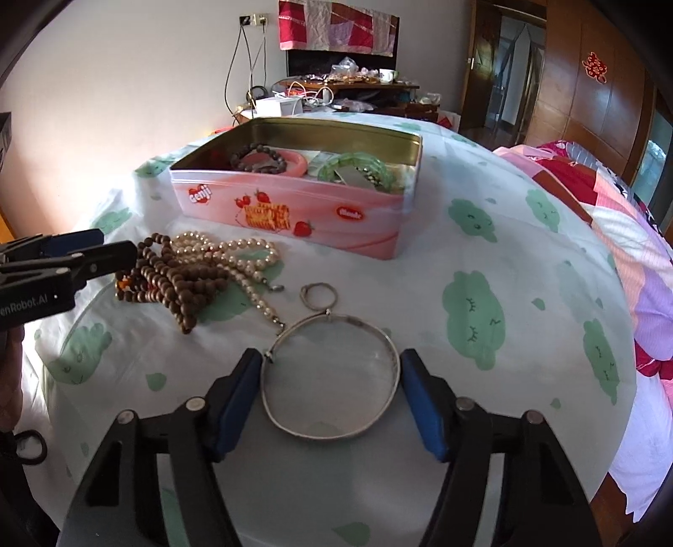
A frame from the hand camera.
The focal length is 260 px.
- Is the spot at [531, 182] in front of the spot at [201, 402], as seen from the camera? Return a boolean.
- False
- Please verify whether the lens is less than 28 cm from the cloud-print worktop @ [505, 336]. Return a boolean.
- True
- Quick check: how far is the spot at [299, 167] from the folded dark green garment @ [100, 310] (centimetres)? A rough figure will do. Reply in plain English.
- I don't see the folded dark green garment anywhere in the frame.
